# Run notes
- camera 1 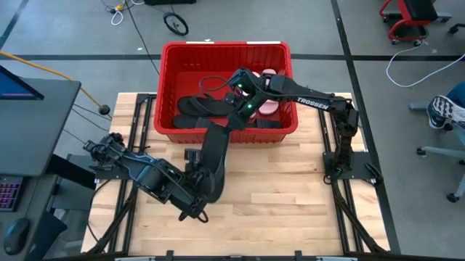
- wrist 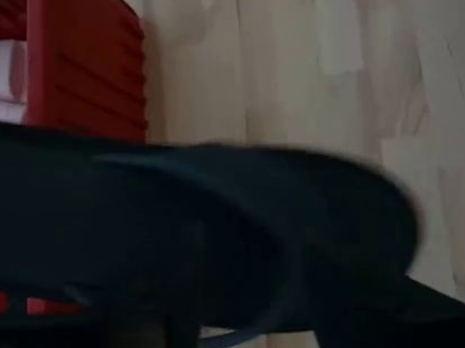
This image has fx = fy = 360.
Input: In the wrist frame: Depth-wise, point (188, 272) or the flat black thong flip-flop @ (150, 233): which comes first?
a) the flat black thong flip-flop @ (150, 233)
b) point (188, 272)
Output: b
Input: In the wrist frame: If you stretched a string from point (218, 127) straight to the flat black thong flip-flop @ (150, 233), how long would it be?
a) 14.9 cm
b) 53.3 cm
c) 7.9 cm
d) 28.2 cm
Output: d
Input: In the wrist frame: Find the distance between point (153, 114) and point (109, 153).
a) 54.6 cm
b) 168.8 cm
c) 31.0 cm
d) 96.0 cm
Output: c
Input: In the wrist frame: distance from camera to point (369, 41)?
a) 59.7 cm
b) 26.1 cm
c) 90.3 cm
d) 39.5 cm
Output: d
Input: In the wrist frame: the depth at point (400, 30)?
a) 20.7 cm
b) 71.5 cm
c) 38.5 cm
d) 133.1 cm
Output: c
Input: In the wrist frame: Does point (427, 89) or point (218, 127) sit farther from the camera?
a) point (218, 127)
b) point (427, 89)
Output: a
